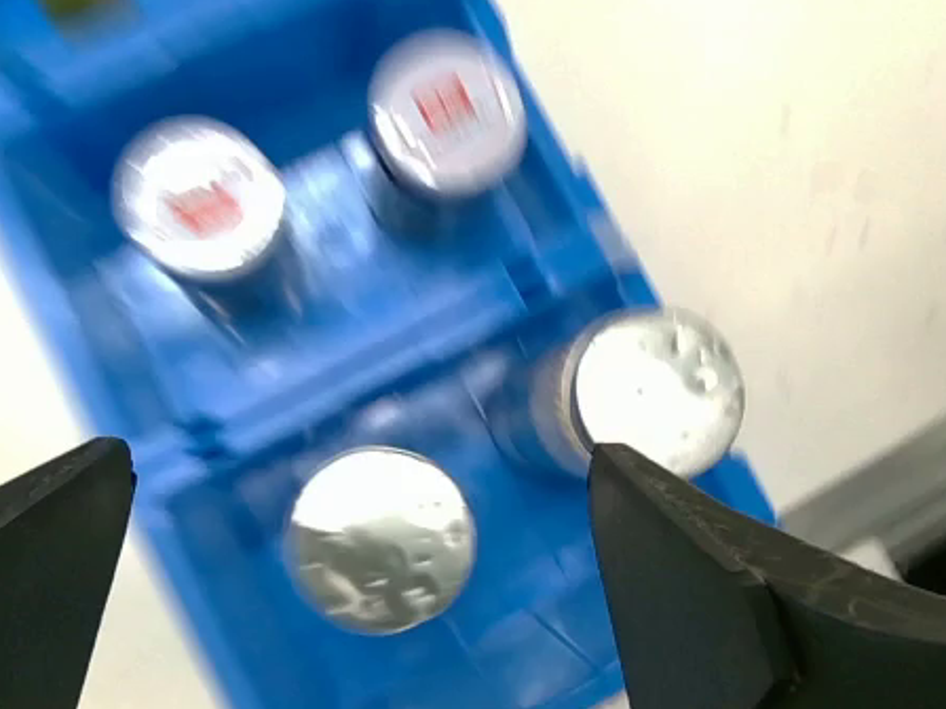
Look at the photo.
Whether the blue bin seen at [248, 32] is to the gripper's right.
Answer:
no
How far forward is the blue bin seen at [248, 32], measured from the fingertips along where the gripper points? Reply in plain English.
Answer:
The forward offset of the blue bin seen at [248, 32] from the gripper's fingertips along the tool axis is 23.1 cm.
